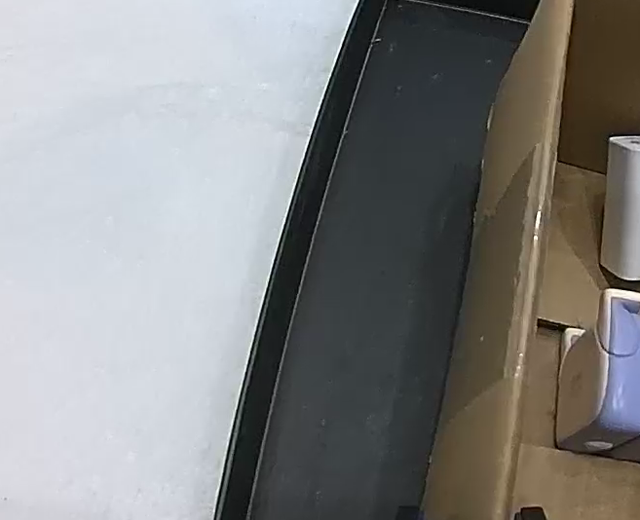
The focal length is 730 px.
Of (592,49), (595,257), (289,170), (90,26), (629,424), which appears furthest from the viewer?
(90,26)

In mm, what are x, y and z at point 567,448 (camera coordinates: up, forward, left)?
(-57, 204, -74)

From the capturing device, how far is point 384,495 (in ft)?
0.698

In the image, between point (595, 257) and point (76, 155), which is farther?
point (76, 155)

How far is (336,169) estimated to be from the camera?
10.38 inches

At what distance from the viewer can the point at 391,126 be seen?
272 mm

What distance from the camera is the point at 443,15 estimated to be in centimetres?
29.9

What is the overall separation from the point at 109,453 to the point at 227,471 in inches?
2.19

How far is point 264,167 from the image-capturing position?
26.8 centimetres

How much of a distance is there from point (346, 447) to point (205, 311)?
66 millimetres

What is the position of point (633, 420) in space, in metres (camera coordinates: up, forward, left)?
(-0.042, 0.176, -0.083)

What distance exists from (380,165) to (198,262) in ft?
0.244

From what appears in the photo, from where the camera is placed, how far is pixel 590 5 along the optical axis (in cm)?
18.9

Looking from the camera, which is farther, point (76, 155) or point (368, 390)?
point (76, 155)

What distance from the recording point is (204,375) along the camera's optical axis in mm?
232

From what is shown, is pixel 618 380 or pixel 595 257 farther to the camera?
pixel 595 257

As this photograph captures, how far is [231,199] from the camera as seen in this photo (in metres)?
0.262

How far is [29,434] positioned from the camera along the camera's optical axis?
22.5cm

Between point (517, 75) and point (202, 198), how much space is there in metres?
0.120

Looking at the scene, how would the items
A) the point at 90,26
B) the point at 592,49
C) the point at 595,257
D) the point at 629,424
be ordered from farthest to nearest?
1. the point at 90,26
2. the point at 595,257
3. the point at 592,49
4. the point at 629,424

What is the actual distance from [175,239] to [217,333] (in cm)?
4.0

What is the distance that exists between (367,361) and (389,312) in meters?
0.019

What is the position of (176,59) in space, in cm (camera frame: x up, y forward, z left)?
(8.4, 29.4, 6.2)
